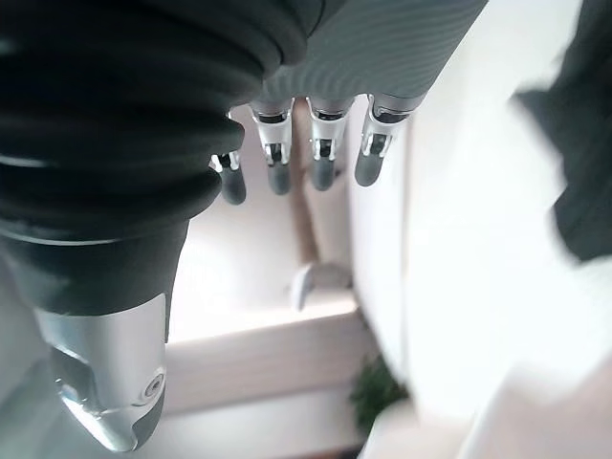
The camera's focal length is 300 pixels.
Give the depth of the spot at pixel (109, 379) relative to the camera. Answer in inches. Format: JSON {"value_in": 2.6}
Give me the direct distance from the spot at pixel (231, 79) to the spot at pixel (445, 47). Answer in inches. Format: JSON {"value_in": 2.3}
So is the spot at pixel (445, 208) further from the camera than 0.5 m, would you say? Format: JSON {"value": true}
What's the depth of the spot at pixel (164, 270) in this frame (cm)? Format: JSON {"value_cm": 6.7}
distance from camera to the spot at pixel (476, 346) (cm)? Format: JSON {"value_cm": 69.4}
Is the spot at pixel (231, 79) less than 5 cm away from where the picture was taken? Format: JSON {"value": false}
